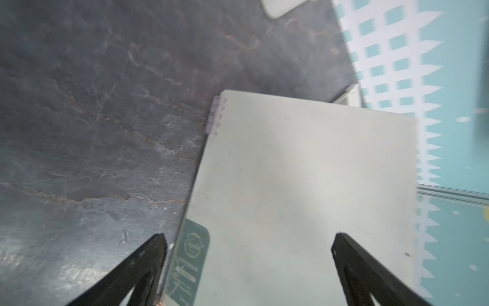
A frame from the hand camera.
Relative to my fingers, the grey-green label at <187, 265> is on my left.
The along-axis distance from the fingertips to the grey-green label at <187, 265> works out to 3.9 cm.
